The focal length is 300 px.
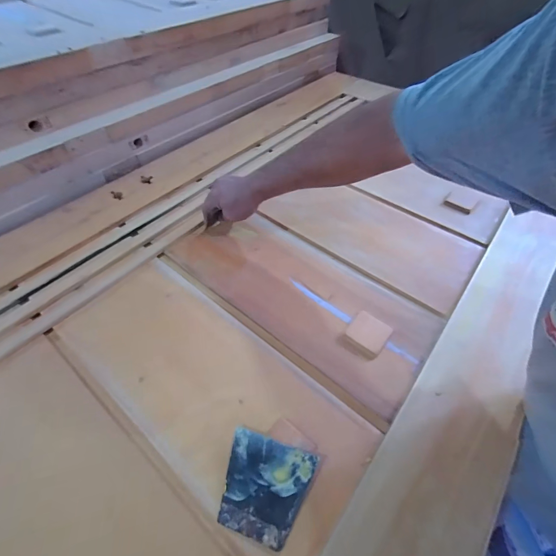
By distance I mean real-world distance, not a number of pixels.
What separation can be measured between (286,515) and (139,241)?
0.522 meters

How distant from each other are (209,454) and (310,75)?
1.279 m

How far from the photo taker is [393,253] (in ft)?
1.999

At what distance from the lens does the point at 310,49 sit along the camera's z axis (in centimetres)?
111.0

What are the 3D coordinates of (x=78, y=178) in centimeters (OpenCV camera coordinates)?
(-47.4, -23.6, 72.5)

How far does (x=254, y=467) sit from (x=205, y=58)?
100.3 cm

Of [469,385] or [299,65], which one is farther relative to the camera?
[299,65]

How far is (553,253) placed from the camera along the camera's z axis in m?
0.581

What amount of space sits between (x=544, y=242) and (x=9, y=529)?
93.5cm

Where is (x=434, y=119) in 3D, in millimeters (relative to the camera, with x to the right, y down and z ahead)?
(158, -160, 307)

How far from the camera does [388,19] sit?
136.0 cm

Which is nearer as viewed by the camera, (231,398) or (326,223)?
(231,398)

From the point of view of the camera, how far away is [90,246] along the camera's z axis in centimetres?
60.3

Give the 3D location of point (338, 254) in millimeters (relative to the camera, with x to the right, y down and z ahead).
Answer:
(120, -48, 609)

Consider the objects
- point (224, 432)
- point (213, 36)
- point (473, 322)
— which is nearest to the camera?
point (224, 432)

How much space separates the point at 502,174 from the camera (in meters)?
0.315

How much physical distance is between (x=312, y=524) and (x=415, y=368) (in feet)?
0.812

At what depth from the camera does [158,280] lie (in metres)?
0.576

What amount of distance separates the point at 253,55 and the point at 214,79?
0.206 m

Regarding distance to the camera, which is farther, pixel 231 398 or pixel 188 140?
pixel 188 140

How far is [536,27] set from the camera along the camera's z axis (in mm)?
234

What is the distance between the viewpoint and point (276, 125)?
902mm

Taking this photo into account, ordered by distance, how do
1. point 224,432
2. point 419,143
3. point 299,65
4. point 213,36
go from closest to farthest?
point 419,143 < point 224,432 < point 213,36 < point 299,65
